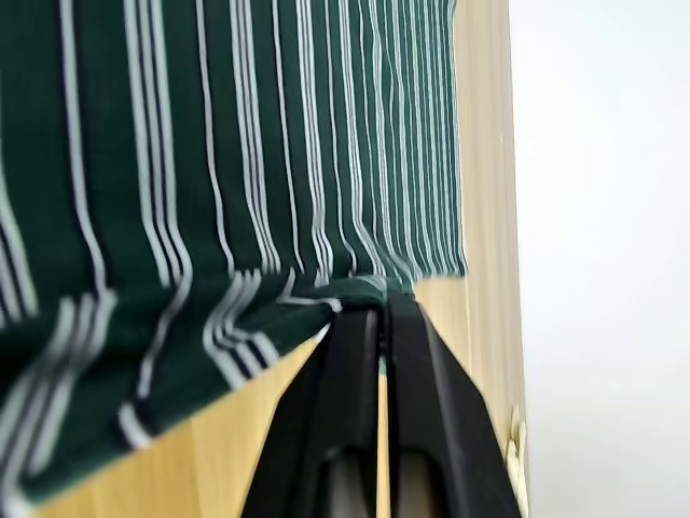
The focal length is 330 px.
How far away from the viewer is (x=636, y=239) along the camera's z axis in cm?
59.0

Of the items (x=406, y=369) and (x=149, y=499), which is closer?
(x=406, y=369)

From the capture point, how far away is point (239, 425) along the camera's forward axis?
0.12 m

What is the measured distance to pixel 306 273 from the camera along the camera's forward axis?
148 mm

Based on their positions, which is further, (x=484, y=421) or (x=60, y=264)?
(x=60, y=264)

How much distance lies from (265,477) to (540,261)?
0.74 meters

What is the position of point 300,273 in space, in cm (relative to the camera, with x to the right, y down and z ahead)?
(-2.3, -0.3, 14.5)

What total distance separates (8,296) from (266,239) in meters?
0.07

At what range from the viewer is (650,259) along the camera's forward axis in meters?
0.58

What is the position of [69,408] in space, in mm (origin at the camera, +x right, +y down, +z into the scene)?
(-71, 32, 82)

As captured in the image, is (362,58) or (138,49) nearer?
(138,49)

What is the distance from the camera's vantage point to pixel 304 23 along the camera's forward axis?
148 millimetres

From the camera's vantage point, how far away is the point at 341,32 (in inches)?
6.88

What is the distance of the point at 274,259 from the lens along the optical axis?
0.13 meters

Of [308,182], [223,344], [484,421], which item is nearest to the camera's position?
[484,421]

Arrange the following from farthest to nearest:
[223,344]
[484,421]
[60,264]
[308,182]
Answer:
[308,182]
[223,344]
[60,264]
[484,421]

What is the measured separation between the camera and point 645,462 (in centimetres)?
60.0

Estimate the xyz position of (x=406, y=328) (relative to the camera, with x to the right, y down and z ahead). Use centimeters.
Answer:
(1.3, 1.1, 7.6)

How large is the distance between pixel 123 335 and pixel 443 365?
87 millimetres

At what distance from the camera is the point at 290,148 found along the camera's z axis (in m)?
0.14

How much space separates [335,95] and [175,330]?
136mm

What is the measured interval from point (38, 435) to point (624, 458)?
85.8 centimetres

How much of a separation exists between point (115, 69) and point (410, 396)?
0.11 m
